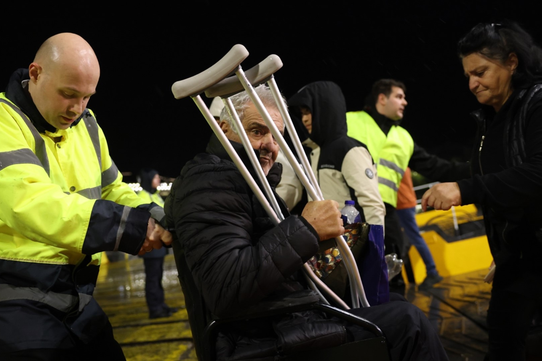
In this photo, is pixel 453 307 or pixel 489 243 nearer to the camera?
pixel 489 243

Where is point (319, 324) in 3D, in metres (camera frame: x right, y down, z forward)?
(0.17, 0.50, 1.62)

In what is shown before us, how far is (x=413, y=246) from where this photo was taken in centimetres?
589

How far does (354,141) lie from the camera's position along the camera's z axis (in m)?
3.78

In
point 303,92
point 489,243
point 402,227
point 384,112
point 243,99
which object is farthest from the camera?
point 402,227

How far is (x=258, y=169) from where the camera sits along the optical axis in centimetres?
168

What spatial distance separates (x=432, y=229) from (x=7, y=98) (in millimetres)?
5878

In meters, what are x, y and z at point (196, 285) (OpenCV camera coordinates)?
(-0.26, 0.37, 1.66)

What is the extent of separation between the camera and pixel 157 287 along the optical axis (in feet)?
18.7

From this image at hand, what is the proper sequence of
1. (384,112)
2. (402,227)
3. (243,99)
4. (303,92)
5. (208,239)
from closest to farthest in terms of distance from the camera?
(208,239)
(243,99)
(303,92)
(384,112)
(402,227)

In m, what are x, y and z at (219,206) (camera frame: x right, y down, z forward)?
(-0.18, 0.09, 1.62)

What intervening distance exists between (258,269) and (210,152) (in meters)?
0.56

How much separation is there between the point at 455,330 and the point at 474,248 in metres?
2.69

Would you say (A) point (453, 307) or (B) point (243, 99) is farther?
(A) point (453, 307)

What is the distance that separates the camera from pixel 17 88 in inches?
75.0

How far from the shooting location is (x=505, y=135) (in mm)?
2264

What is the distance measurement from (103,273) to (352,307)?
499 inches

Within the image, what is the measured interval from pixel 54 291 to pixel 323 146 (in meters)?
2.53

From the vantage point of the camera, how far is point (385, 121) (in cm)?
469

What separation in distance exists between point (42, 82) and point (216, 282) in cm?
109

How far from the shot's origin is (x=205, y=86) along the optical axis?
154cm

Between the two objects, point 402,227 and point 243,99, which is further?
point 402,227

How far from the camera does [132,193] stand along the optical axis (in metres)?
2.43
